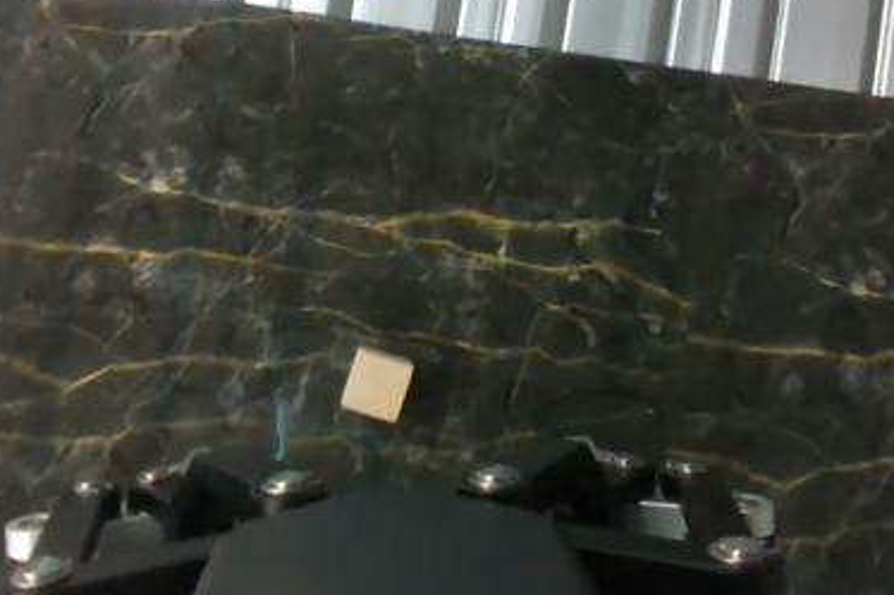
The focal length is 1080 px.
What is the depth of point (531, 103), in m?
0.40
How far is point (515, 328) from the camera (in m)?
0.39
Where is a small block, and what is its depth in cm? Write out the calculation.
Pixel: (374, 393)
Edge pixels: (368, 414), (387, 355)
Span in the image = sqrt((387 - 368)**2 + (414 - 355)**2) = 62 px
Real span ~ 2.1 cm
Depth = focal length * real span / span in the image = 1080 * 2.1 / 62 = 36.6 cm
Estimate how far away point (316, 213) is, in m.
0.39
